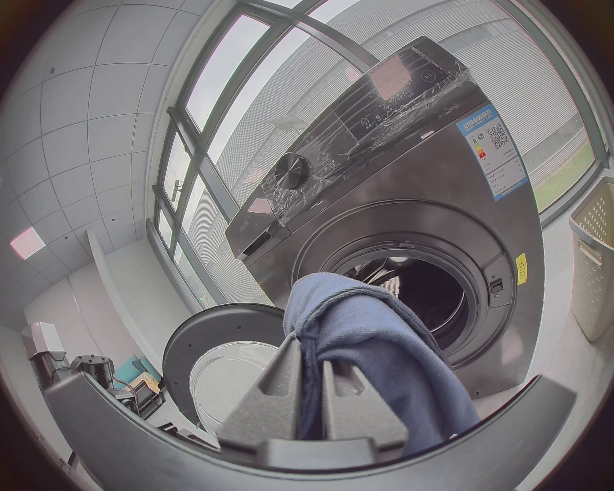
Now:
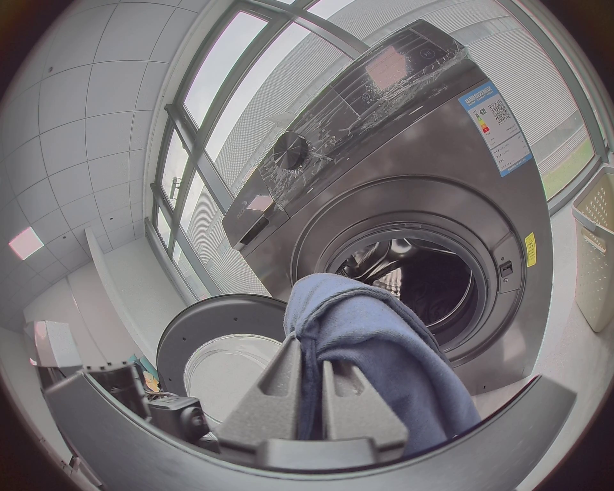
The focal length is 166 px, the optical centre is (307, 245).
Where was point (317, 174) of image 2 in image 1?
[317, 195]
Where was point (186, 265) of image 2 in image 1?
[187, 266]
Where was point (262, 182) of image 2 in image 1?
[264, 198]
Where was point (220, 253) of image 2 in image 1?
[220, 254]
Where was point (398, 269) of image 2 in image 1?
[396, 278]
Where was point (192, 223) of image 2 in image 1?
[193, 224]
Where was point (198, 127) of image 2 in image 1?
[200, 130]
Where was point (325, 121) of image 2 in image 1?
[325, 144]
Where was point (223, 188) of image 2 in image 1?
[224, 190]
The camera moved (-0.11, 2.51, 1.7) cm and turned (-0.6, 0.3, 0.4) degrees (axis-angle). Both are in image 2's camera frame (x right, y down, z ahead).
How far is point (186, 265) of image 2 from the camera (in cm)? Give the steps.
Match in image 1: (187, 266)
Lens distortion: too large to triangulate
Estimated depth: about 266.4 cm
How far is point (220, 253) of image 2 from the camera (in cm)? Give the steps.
Match in image 1: (220, 254)
Lens distortion: too large to triangulate
Estimated depth: about 190.5 cm
